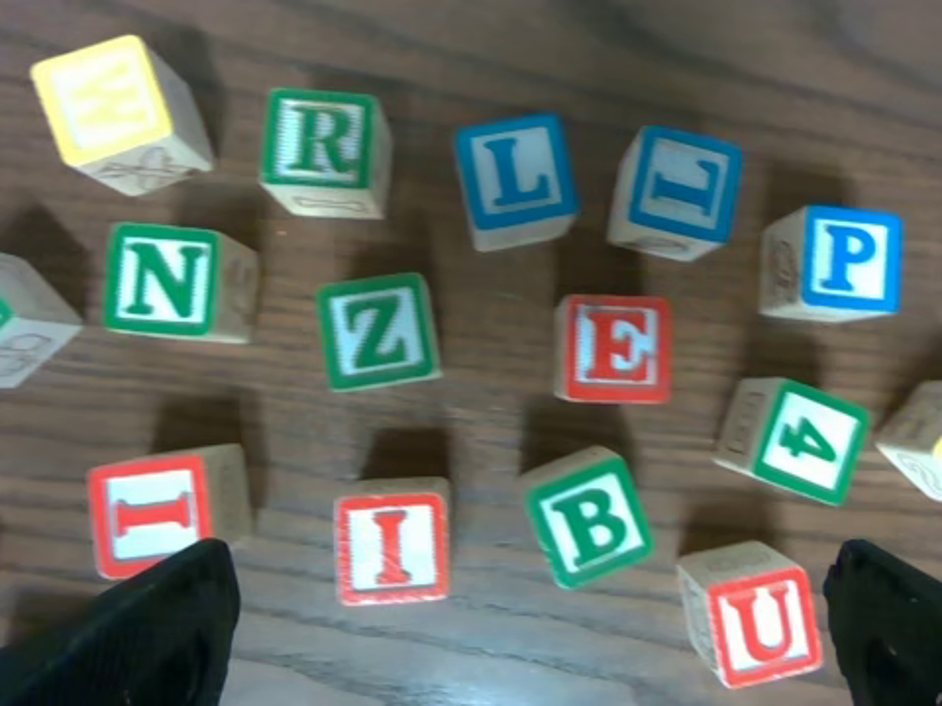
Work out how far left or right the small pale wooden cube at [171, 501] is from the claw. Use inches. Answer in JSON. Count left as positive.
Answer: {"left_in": 3.7}
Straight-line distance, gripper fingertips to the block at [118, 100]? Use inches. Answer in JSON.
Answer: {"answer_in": 6.7}
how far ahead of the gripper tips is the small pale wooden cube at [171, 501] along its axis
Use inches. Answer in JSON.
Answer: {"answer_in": 2.6}
